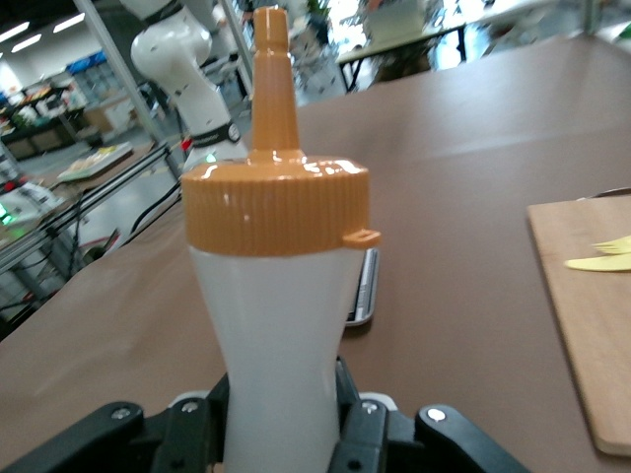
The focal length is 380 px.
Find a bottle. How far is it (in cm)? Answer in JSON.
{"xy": [277, 221], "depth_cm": 8.2}
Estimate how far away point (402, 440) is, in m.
0.106
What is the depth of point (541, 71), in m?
1.042
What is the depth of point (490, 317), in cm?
40.8
